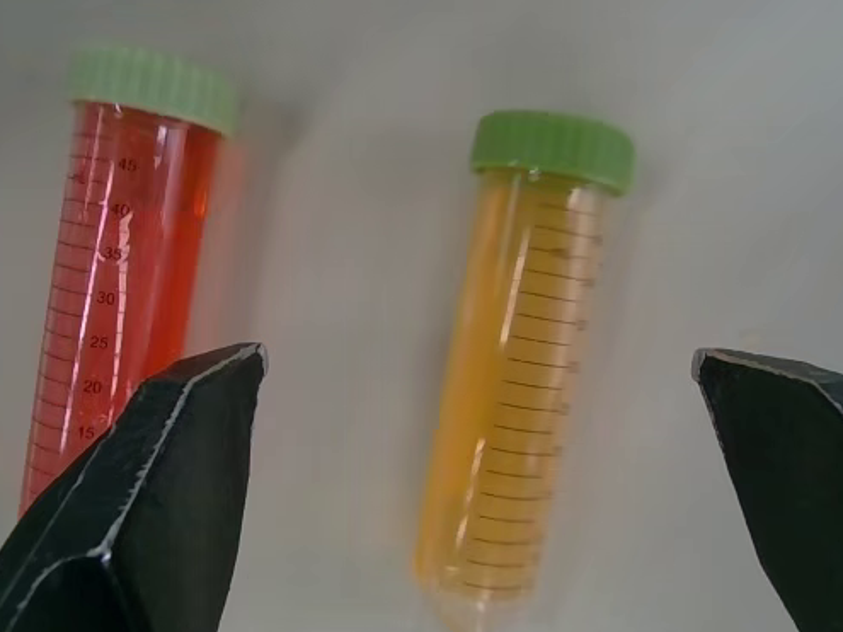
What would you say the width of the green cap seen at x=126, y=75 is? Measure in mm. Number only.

13

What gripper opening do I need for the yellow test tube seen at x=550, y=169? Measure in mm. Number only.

30

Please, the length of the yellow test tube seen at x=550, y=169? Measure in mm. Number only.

126

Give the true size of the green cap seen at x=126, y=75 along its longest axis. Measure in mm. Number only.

36

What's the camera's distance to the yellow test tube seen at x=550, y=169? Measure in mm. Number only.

141

